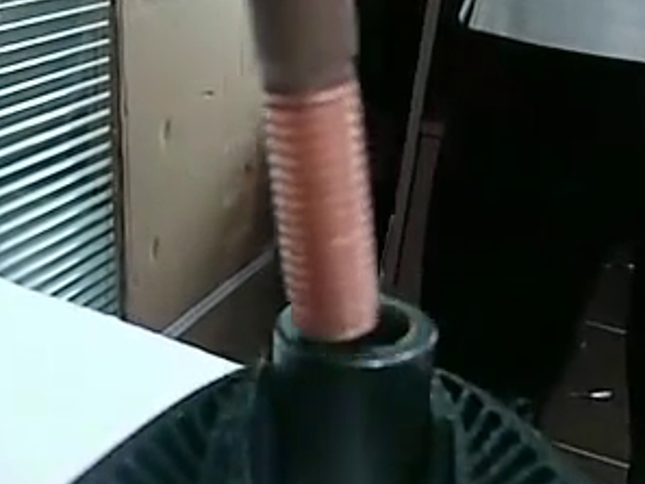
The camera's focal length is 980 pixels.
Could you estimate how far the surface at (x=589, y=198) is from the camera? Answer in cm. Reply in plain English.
I'd estimate 80.5 centimeters.

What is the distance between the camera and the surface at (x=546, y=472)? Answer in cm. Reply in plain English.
11.6 centimeters from the camera.

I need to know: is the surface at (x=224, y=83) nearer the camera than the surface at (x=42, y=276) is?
No

